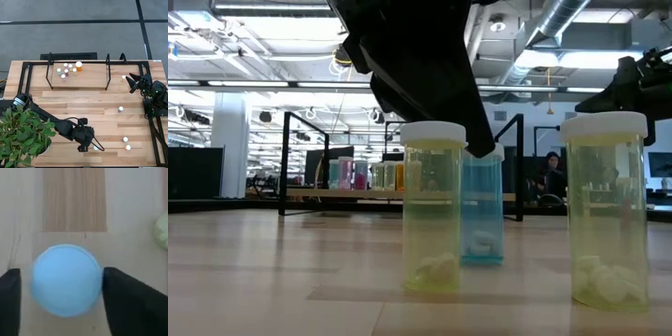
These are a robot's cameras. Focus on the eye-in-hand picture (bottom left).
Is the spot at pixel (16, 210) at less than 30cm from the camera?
Yep.
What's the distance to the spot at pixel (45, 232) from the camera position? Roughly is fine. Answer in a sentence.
That's 17cm.
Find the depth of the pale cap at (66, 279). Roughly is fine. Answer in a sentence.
I'd say 11cm.
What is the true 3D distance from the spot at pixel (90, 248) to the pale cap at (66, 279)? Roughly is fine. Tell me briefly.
Looks like 7cm.
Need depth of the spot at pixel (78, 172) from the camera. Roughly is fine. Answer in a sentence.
The depth is 18cm.
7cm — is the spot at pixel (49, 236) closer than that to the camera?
Nope.
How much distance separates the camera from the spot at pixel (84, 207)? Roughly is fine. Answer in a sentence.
The spot at pixel (84, 207) sits about 17cm away.
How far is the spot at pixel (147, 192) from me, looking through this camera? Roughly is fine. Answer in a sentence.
It's about 18cm away.
